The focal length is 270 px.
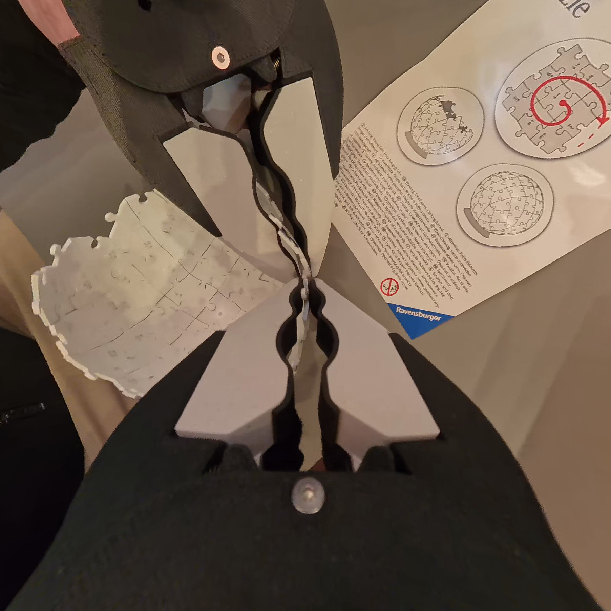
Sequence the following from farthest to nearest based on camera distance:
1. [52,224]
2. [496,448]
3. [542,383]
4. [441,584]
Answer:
[52,224], [542,383], [496,448], [441,584]

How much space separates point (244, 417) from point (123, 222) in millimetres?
162

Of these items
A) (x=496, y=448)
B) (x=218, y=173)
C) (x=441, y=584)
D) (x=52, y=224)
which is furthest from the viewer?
(x=52, y=224)

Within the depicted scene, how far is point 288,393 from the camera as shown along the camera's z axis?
0.240 feet

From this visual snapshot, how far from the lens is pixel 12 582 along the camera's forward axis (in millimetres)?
220

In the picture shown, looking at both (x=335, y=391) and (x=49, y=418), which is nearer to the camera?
(x=335, y=391)

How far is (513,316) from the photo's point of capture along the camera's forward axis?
16.1 centimetres

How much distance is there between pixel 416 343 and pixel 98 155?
339mm

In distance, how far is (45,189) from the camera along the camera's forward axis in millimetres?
297

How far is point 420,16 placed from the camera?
17.8 centimetres

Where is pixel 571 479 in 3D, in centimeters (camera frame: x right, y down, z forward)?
(15.0, 9.9, 15.2)

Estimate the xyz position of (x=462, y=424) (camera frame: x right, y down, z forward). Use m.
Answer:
(0.038, 0.029, 0.066)

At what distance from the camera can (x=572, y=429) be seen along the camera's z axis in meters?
0.152

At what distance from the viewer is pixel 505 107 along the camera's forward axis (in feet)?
0.533

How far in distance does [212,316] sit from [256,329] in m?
0.114

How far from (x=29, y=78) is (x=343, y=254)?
0.203 m

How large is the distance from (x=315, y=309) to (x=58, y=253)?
13.4cm

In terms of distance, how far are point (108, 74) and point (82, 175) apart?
255mm

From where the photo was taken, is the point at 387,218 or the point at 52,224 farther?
the point at 52,224

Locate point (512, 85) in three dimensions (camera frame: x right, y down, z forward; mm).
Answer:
(122, -129, 161)

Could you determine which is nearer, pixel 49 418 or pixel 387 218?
pixel 387 218

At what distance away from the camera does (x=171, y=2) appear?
0.084 metres

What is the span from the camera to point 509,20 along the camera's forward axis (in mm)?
162
